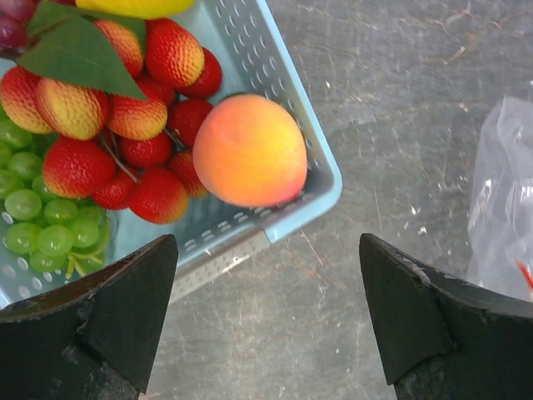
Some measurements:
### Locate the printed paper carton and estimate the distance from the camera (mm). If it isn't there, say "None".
None

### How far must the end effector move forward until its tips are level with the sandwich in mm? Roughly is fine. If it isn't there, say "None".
None

